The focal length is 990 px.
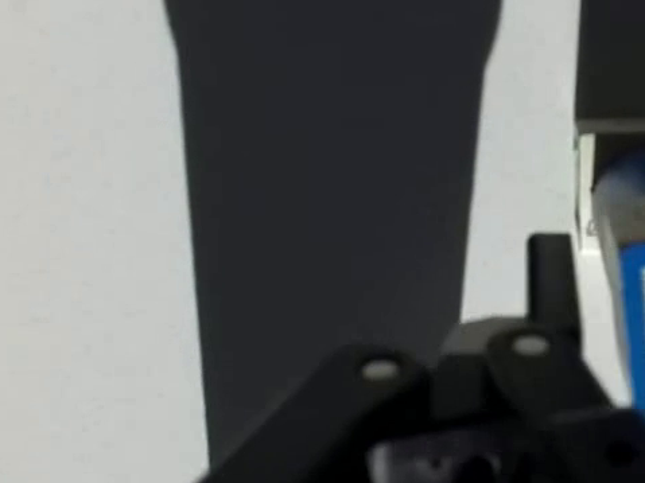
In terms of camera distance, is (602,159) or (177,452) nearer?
(602,159)

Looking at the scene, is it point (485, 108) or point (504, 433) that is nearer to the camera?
point (504, 433)

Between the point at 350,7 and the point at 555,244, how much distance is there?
0.403ft

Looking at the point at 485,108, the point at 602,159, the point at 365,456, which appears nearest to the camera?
the point at 365,456

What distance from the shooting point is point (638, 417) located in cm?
9.9

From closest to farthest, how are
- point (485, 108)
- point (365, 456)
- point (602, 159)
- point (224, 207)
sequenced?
point (365, 456) → point (602, 159) → point (485, 108) → point (224, 207)

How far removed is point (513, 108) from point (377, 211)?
0.046m

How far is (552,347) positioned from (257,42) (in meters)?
0.162

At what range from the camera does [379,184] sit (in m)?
0.267

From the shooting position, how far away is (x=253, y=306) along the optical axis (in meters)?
0.282

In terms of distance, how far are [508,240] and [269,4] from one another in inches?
3.47

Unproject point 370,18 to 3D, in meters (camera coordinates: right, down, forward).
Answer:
(0.013, -0.058, 0.257)

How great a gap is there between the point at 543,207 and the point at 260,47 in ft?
0.281

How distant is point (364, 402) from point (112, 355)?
0.626ft

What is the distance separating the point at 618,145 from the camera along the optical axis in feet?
0.738

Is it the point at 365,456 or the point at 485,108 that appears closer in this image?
the point at 365,456

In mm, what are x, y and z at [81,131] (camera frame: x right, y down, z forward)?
(-63, -30, 280)

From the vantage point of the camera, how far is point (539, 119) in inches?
10.01

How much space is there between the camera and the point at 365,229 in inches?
10.65

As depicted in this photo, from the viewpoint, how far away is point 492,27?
251 mm

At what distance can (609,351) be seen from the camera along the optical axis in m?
0.266

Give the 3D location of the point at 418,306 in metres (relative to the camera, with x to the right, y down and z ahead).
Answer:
(0.027, 0.018, 0.273)

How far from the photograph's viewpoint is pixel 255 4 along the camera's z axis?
0.263 m
